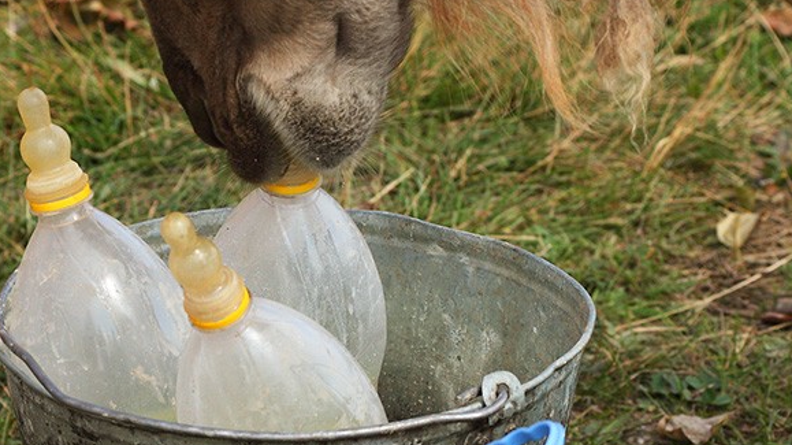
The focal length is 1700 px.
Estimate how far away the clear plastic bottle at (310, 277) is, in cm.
265.2
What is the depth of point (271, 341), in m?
2.275
